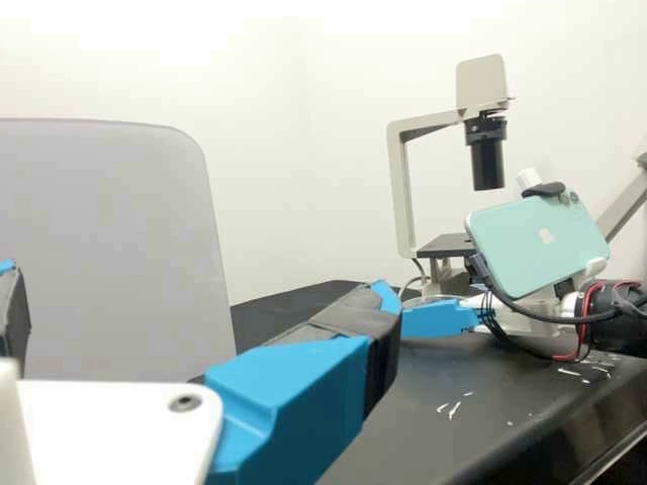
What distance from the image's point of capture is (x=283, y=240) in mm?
1206

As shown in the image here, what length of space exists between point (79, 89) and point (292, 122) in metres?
0.520

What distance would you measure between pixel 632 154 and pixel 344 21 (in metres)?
0.722

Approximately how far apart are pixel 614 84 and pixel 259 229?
78.8 cm

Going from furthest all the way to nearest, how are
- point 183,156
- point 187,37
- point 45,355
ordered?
point 187,37
point 183,156
point 45,355

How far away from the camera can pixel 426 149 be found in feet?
3.308

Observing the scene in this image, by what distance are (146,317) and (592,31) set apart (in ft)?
2.616

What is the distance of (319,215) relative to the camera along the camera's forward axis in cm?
129.5

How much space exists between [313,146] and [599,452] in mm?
1080

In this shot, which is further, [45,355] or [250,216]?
[250,216]

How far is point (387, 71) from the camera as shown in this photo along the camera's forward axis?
1.054 metres

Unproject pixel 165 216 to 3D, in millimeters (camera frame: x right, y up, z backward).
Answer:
(-146, 26, -424)

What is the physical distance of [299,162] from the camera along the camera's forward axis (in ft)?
4.094

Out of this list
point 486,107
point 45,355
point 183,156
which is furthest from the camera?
point 486,107

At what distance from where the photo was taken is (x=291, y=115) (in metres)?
1.233

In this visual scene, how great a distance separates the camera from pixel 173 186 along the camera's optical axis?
43.1 centimetres

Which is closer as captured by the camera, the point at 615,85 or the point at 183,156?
the point at 183,156

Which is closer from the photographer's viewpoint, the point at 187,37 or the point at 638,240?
the point at 638,240

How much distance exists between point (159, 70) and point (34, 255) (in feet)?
2.505

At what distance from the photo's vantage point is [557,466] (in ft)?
0.904

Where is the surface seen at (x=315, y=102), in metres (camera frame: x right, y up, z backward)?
(-0.015, 0.389, -1.244)

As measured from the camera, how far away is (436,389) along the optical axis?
0.342 metres

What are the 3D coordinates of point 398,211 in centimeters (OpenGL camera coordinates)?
(12.6, 5.3, -73.0)
